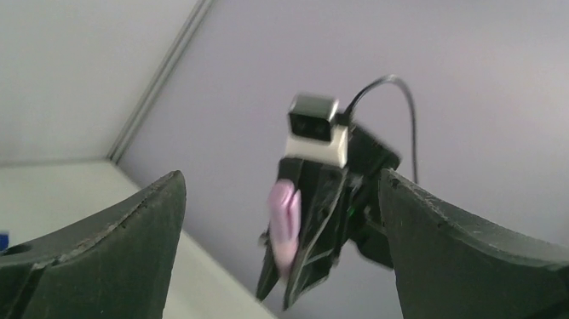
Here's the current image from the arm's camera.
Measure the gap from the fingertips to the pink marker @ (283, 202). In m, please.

Approximately 0.087 m.

